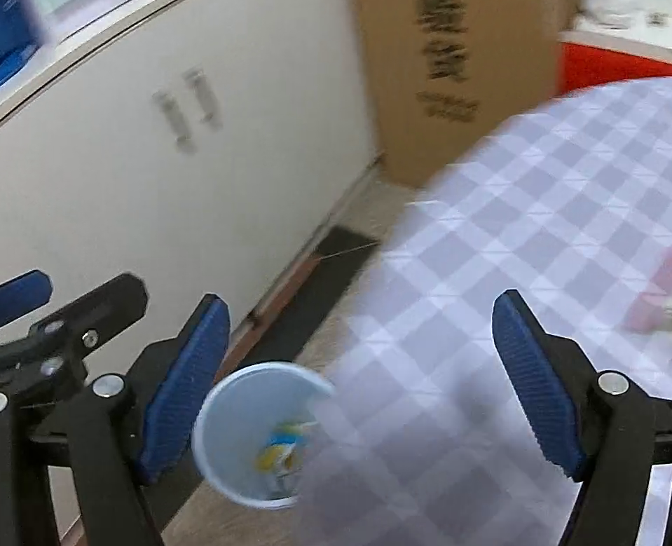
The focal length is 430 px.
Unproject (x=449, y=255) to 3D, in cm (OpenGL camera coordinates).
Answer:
(5.8, 0.8, -21.8)

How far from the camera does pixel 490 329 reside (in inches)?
7.42

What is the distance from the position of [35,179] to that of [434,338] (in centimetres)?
57.4

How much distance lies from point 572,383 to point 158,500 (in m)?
1.03

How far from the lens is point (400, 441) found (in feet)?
0.55

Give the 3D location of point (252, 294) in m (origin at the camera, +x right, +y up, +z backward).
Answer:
(-0.195, -0.054, -1.005)

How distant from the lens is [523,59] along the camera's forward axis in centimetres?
75.0

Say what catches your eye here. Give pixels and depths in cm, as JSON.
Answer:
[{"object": "table", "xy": [604, 202], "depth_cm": 21.2}]

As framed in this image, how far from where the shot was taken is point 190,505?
82.9cm

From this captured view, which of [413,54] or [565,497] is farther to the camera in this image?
[413,54]

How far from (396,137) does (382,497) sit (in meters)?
1.09

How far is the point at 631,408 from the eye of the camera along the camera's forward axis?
6.6 centimetres

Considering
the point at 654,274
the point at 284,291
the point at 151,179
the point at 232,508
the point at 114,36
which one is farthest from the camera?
the point at 284,291

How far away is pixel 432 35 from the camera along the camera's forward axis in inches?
32.09

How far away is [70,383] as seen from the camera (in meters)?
0.10

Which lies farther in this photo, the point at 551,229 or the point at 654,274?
the point at 551,229

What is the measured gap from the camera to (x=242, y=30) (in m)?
0.68

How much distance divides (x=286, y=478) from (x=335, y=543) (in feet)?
2.30
